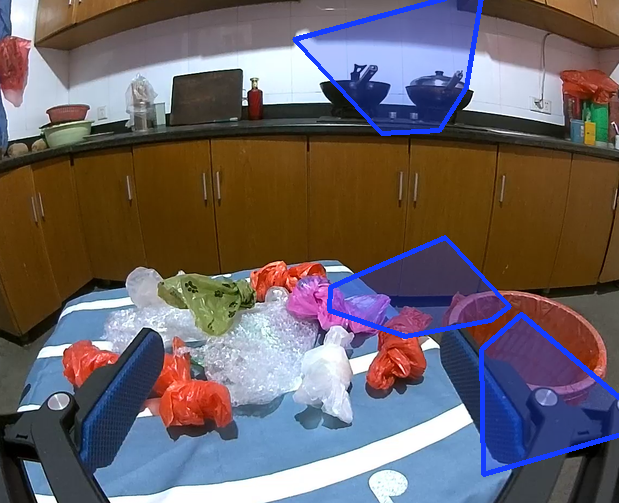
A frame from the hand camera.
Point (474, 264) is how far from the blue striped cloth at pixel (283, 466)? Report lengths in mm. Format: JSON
{"answer_mm": 1283}

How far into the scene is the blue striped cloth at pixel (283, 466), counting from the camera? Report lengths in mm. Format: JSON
{"answer_mm": 259}

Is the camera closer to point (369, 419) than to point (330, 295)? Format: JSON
{"answer": true}

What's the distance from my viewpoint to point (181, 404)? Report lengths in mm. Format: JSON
{"answer_mm": 266}

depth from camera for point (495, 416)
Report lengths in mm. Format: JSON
{"answer_mm": 71}

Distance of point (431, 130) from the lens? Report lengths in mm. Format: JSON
{"answer_mm": 1113}

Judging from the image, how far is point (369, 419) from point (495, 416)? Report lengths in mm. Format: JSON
{"answer_mm": 273}

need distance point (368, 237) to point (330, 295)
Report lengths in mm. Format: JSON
{"answer_mm": 893}

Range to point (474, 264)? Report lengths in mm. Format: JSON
{"answer_mm": 1305}

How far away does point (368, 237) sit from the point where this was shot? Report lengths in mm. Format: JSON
{"answer_mm": 1297}

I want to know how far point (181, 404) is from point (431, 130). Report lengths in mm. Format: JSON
{"answer_mm": 1175}

